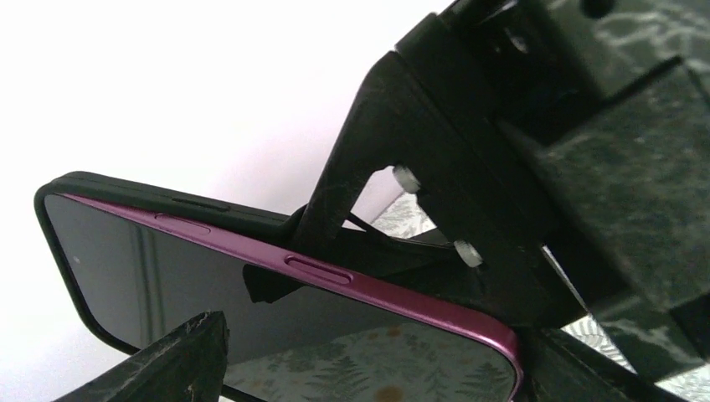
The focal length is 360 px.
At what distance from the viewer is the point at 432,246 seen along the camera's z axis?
95mm

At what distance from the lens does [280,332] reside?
0.097 meters

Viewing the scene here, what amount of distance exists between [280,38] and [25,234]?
28.1 centimetres

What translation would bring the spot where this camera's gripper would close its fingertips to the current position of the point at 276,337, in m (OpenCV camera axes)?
(-0.024, 0.003, 0.003)

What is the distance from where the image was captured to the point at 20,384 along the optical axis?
1.104ft

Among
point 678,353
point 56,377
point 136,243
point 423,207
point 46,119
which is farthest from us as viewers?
point 56,377

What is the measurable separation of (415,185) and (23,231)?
0.359 metres

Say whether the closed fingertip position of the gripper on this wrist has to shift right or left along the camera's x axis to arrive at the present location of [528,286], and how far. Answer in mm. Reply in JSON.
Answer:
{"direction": "right", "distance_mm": 32}

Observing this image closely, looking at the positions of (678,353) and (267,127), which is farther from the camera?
(267,127)

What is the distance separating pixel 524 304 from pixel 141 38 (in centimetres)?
33.7

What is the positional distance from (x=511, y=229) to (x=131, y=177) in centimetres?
34.9

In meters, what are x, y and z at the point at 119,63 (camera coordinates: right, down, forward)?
(-0.190, -0.109, 0.287)

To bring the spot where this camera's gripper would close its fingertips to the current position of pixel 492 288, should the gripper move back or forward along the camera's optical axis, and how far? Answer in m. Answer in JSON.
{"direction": "back", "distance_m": 0.019}

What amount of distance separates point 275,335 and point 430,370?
0.042 meters

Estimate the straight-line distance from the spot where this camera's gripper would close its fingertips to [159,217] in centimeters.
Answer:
6.3

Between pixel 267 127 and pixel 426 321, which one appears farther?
pixel 267 127

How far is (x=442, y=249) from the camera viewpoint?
0.095m

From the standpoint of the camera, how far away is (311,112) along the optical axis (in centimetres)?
42.0

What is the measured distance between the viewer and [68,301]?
0.333 metres

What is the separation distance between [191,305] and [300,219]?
0.044m

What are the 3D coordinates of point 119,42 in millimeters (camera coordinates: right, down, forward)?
(-187, -124, 282)

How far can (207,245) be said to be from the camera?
0.299 feet

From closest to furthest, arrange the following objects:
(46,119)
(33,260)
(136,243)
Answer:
(136,243) < (46,119) < (33,260)

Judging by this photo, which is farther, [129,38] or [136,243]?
[129,38]

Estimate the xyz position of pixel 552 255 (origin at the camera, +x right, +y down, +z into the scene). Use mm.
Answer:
(37, 10, 68)

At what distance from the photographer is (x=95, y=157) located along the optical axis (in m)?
0.302

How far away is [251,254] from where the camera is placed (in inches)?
3.48
